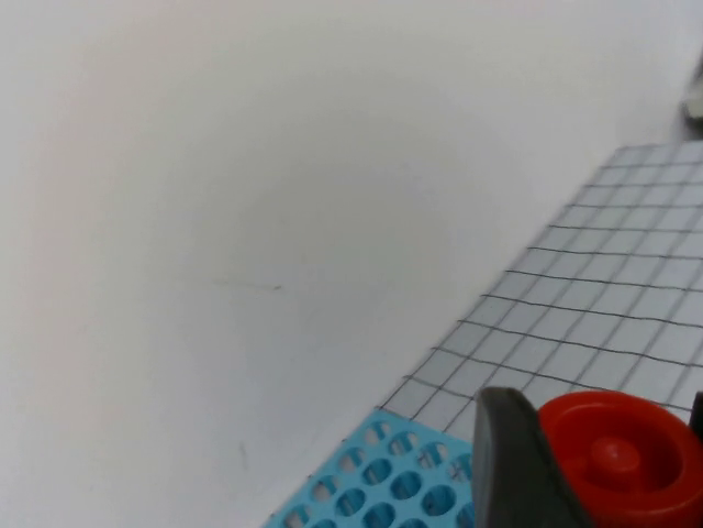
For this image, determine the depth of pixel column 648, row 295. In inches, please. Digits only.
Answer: 25.9
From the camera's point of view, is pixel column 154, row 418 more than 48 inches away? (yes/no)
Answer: No.
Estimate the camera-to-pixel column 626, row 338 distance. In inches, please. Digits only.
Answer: 24.4
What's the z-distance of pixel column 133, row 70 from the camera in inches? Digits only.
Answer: 19.9
